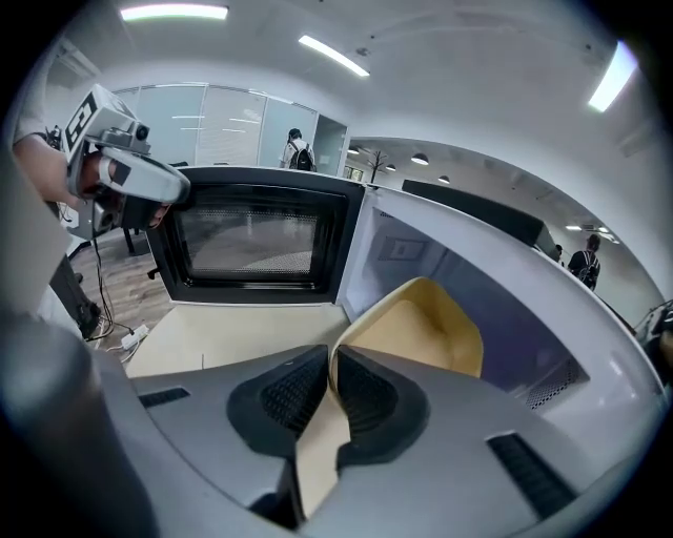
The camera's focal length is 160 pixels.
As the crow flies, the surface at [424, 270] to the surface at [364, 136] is 428.0 centimetres.
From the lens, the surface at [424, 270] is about 38.6 centimetres away.
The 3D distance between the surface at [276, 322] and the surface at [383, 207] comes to 26.6 centimetres.
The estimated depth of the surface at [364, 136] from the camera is 317.7 centimetres.
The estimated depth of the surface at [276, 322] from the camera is 28.1 centimetres.
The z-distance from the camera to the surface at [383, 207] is 20.3 centimetres.
